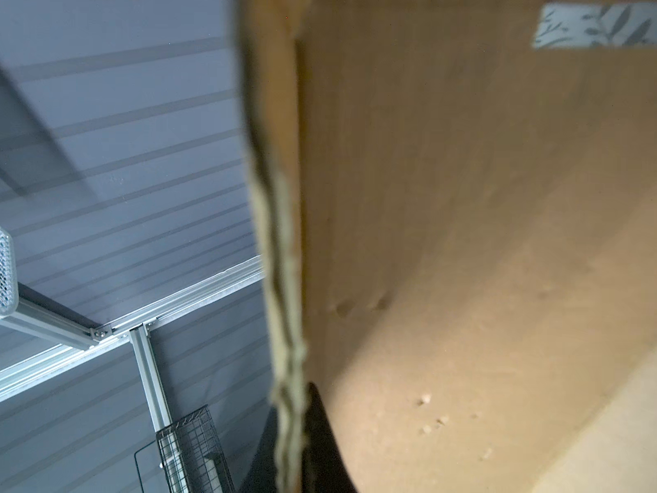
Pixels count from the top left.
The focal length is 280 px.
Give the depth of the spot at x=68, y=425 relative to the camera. 513 mm
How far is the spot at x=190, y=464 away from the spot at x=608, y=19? 754 mm
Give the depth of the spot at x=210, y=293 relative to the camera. 683 mm
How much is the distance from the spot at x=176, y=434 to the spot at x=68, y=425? 219 mm
